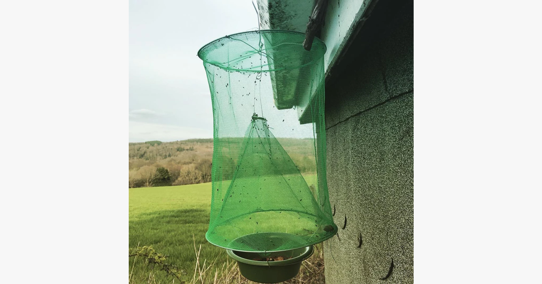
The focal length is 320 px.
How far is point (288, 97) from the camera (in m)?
0.642
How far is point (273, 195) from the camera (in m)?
0.612
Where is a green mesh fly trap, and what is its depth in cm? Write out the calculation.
Location: (268, 143)
Endpoints: (263, 30), (273, 250)
Apparent size = sqrt((273 - 263)^2 + (250 - 30)^2) = 220 px
Physical size ≈ 42.0 cm
Distance = focal length * physical size / apparent size = 320 * 42.0 / 220 = 61.1 cm
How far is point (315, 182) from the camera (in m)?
0.630
